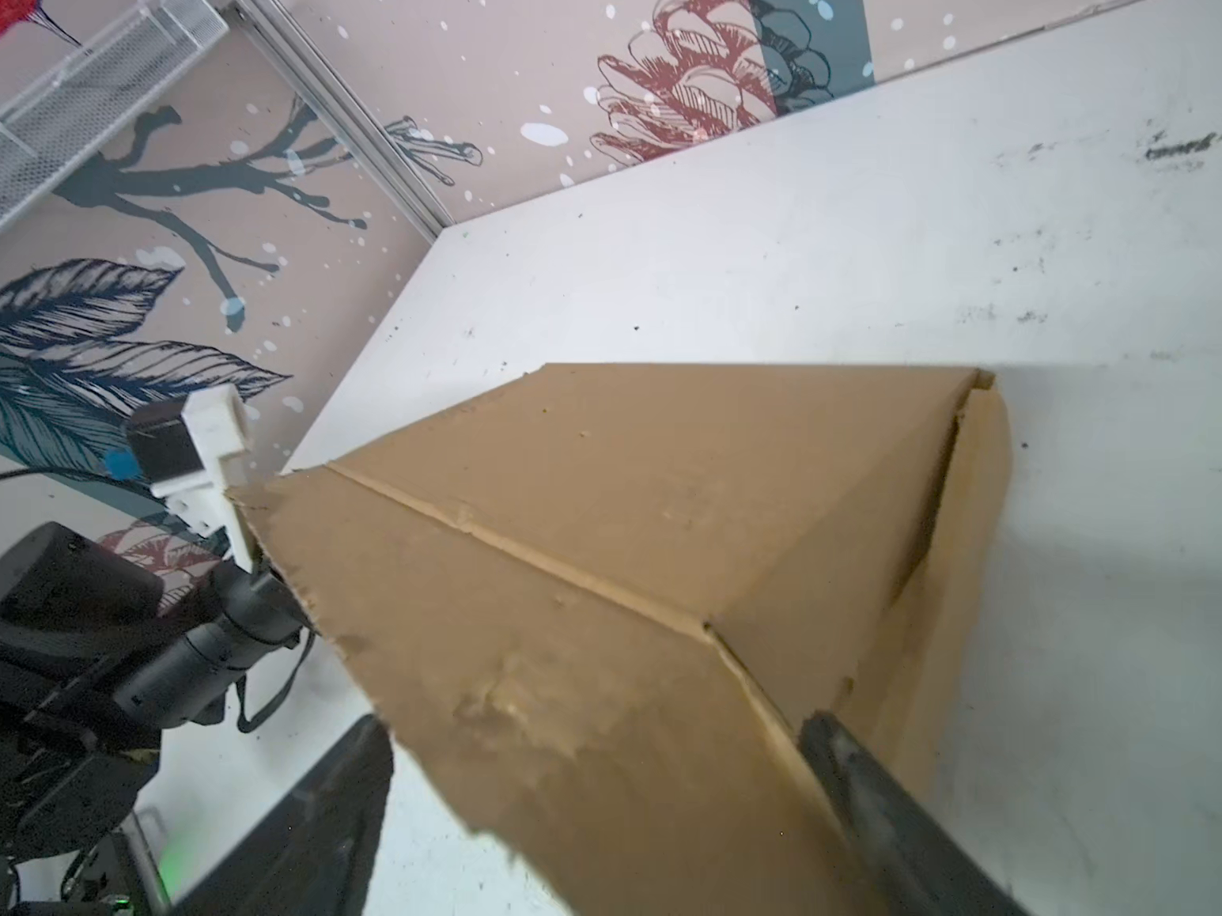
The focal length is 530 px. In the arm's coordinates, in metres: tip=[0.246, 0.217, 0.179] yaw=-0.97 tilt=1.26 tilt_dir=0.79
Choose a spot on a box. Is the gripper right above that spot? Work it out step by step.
Box: at (627, 670)
Where the gripper would land: (813, 849)
Offset right in the image ~ 0.006 m (measured in the arm's xy plane; from this camera angle, the point appears left of the landing spot)
Offset up in the image ~ 0.012 m
Image right, in the arm's axes = (cos(yaw), sin(yaw)) = (cos(-0.97), sin(-0.97)) = (0.565, -0.825)
Image up, in the arm's axes = (-sin(yaw), cos(yaw)) = (0.825, 0.565)
Move = offset right * image right + offset up * image up = 0.006 * (0.565, -0.825) + 0.012 * (0.825, 0.565) = (0.013, 0.002) m
Goal = tip + move = (0.246, 0.217) + (0.013, 0.002) = (0.259, 0.219) m
Length of the move = sqrt(0.013**2 + 0.002**2) = 0.013 m
Lined up (within 0.02 m)? 0.013 < 0.02, so yes
